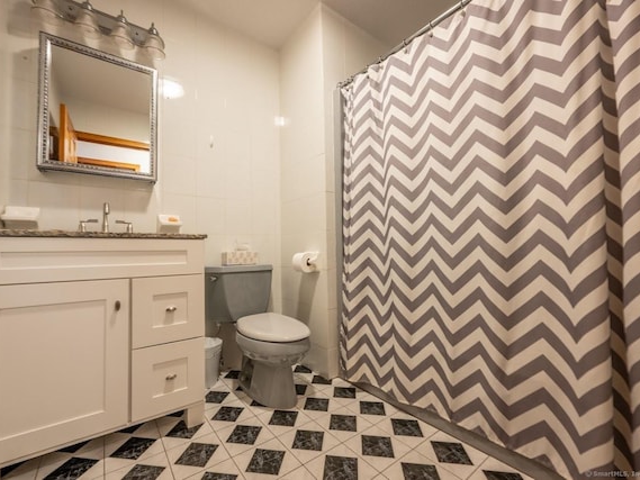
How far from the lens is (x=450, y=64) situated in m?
1.25

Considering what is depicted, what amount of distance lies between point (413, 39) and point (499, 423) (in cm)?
165

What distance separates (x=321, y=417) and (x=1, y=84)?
6.60 feet

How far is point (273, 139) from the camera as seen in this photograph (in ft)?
6.93

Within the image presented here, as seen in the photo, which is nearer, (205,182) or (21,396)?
(21,396)

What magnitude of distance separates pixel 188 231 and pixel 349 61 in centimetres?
150

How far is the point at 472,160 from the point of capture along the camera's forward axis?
1165mm

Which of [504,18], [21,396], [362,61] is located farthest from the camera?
[362,61]

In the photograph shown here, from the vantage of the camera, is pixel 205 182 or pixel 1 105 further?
pixel 205 182

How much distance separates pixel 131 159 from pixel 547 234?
188 centimetres

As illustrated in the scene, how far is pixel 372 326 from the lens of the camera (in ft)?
5.04

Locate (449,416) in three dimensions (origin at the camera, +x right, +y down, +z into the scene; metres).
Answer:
(0.52, 0.72, 1.20)

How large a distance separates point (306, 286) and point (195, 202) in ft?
2.83

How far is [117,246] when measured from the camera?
1.07 m

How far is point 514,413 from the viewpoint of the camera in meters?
1.03

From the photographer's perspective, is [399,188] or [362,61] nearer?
[399,188]

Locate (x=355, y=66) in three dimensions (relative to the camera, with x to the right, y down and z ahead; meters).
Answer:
(0.23, -1.15, 1.94)

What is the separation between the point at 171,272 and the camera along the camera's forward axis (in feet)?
3.86

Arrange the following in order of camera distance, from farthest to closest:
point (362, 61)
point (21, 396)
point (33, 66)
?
point (362, 61) > point (33, 66) > point (21, 396)

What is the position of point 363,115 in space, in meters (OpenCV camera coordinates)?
(0.24, -0.69, 1.61)

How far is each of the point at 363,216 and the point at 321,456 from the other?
3.59ft

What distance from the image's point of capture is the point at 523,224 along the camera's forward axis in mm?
1030

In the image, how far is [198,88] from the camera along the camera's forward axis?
5.90 feet
